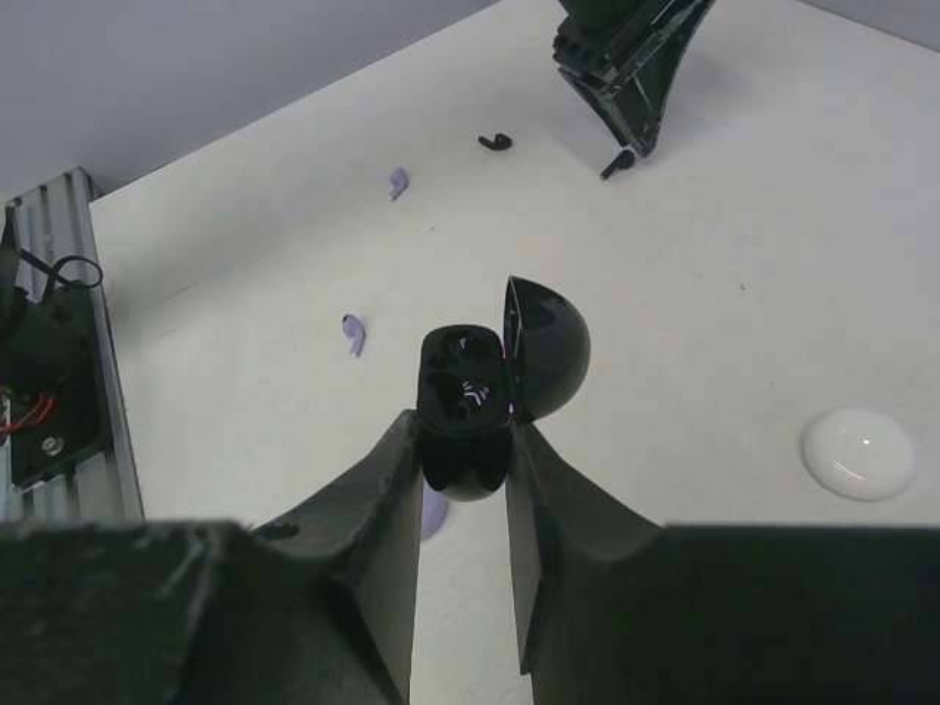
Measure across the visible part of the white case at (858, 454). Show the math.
Actual size ≈ 4.7 cm
Edge pixels: (848, 497), (869, 411)
Size in the image = √((869 − 848)² + (497 − 411)²) = 89 px
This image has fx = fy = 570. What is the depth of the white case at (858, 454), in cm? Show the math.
Distance = focal length × actual size ÷ size in the image = 570 × 4.7 ÷ 89 = 30.1 cm
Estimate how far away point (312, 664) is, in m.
0.054
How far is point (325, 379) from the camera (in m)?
0.401
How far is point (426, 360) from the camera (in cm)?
14.0
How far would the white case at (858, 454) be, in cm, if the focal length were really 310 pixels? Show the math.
Distance = focal length × actual size ÷ size in the image = 310 × 4.7 ÷ 89 = 16.4 cm
